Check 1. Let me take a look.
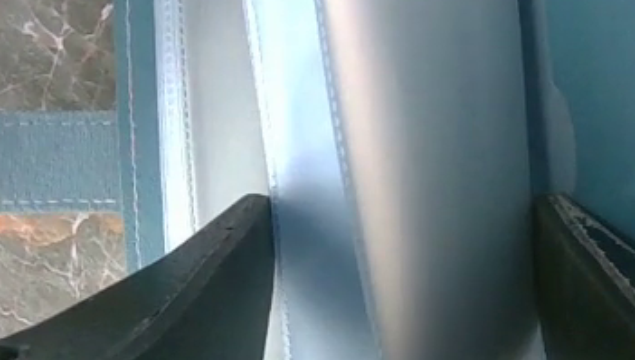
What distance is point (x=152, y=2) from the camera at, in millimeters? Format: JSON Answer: {"value_mm": 168}
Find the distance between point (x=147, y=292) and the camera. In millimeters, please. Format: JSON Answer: {"value_mm": 100}
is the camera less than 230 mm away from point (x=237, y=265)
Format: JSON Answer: {"value": true}
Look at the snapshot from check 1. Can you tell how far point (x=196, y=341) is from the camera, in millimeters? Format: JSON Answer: {"value_mm": 98}
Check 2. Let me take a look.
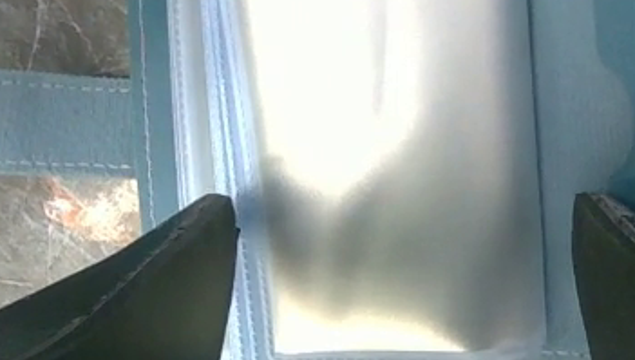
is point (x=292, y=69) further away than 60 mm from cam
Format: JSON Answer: {"value": true}
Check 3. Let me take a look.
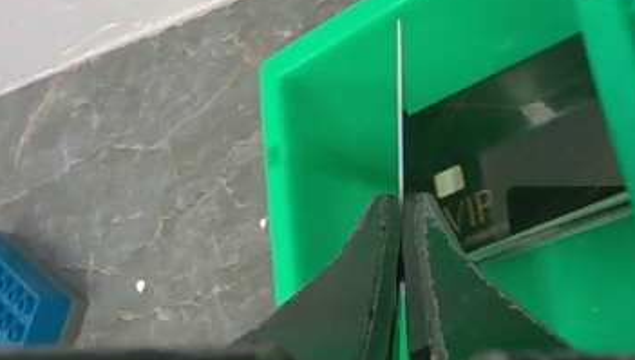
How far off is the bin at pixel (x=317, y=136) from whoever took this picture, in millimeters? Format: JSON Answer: {"value_mm": 247}
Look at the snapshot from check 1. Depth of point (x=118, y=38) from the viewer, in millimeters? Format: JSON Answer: {"value_mm": 170}
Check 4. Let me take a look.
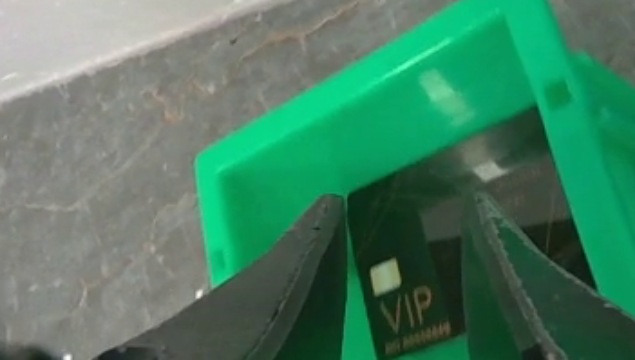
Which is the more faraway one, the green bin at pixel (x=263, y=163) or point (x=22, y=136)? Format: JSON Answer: {"value": "point (x=22, y=136)"}
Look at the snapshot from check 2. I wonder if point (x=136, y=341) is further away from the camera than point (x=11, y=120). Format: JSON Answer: {"value": false}
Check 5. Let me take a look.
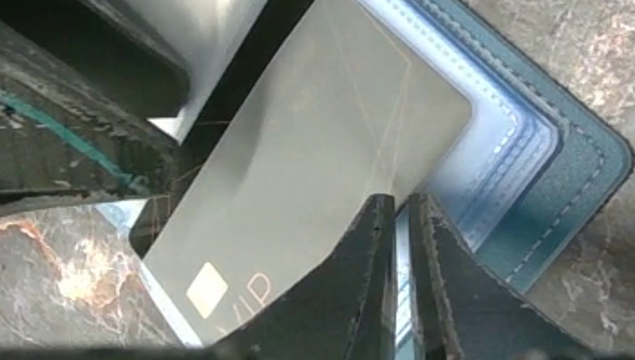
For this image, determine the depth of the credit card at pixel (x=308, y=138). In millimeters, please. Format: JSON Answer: {"value_mm": 166}
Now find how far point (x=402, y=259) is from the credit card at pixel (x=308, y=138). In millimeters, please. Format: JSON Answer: {"value_mm": 34}
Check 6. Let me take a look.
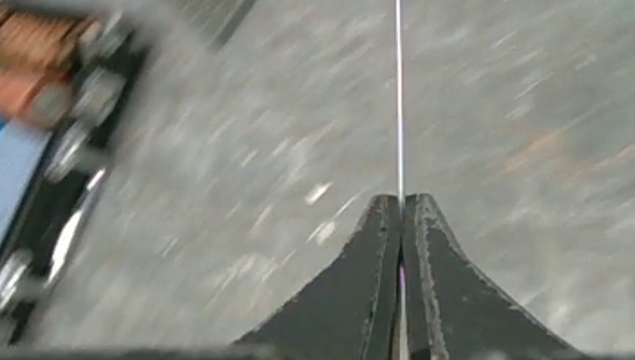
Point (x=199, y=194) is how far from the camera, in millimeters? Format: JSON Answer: {"value_mm": 511}
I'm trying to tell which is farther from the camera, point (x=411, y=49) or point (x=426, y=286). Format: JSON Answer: {"value": "point (x=411, y=49)"}
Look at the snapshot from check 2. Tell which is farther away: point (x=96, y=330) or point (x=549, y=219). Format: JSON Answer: {"value": "point (x=549, y=219)"}
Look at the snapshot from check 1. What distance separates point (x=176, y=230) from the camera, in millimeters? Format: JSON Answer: {"value_mm": 166}
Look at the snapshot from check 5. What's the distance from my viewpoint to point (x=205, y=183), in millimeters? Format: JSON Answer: {"value_mm": 184}
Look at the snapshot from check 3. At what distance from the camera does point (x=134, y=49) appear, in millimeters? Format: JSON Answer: {"value_mm": 489}
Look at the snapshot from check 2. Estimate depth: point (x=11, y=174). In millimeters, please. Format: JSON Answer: {"value_mm": 182}
